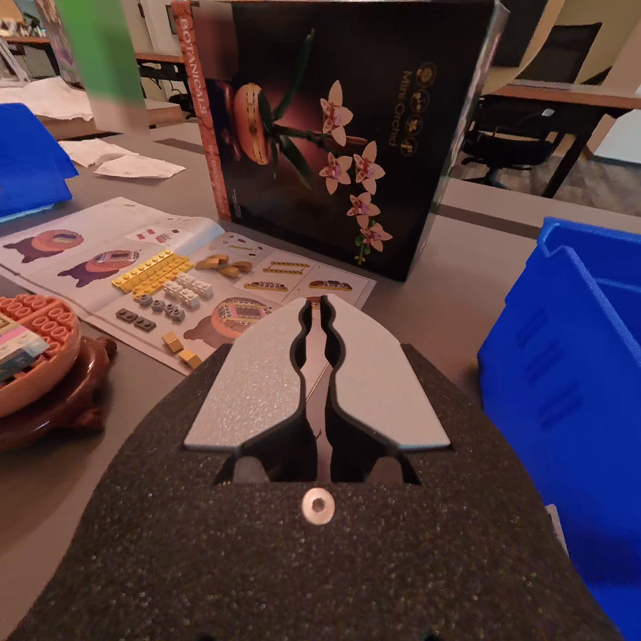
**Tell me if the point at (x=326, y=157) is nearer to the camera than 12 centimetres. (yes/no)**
No

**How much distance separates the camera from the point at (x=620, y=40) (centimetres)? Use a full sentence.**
From the viewpoint of this photo, the point at (x=620, y=40) is 317.8 centimetres away.

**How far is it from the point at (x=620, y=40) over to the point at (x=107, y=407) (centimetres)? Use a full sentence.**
Measured point to point, the point at (x=620, y=40) and the point at (x=107, y=407) are 582.5 centimetres apart.

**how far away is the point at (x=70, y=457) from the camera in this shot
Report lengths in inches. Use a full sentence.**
The distance between the lens and the point at (x=70, y=457) is 5.9 inches.

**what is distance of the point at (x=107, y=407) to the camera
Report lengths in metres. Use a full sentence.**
From where the picture was taken, the point at (x=107, y=407) is about 0.172 metres away.

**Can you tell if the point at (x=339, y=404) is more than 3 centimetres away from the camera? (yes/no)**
Yes

